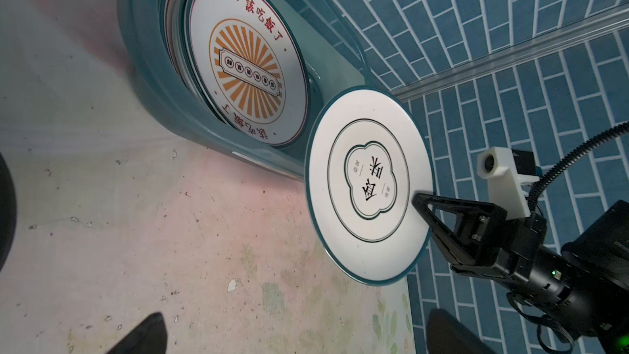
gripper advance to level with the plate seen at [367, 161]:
180 mm
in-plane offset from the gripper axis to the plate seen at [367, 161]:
right 72 mm, down 33 mm
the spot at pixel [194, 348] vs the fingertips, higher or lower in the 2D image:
lower
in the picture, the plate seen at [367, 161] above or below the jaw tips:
above
